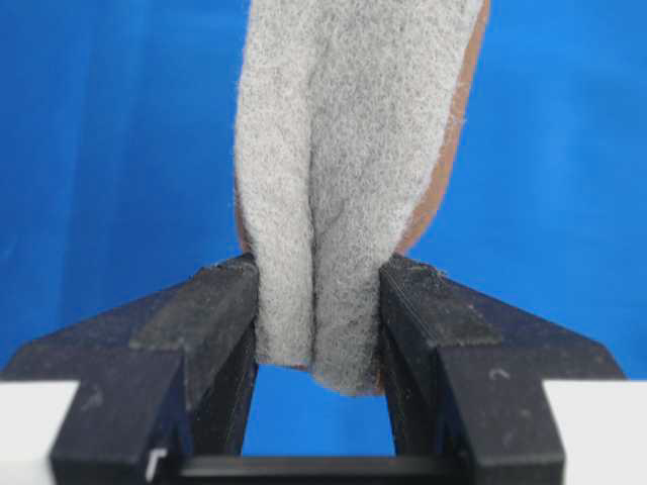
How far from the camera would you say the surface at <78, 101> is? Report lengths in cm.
27.6 centimetres

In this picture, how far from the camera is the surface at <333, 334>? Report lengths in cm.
14.9 centimetres

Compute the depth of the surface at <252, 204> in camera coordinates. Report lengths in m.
0.139 metres

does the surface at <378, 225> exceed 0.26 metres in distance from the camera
no

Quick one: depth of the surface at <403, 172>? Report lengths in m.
0.130 metres

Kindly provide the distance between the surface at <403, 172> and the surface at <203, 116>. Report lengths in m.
0.162 metres

